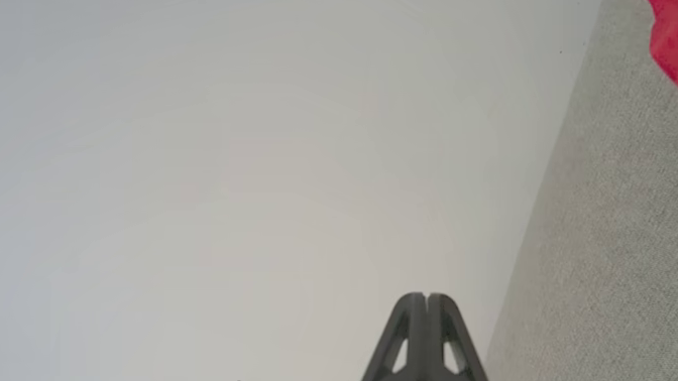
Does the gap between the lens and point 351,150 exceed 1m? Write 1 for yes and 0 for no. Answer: 0
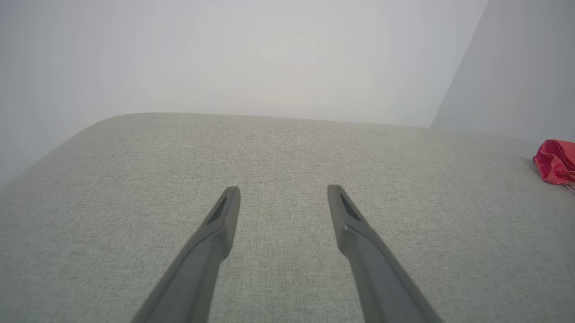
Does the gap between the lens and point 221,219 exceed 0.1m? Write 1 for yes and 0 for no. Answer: 0
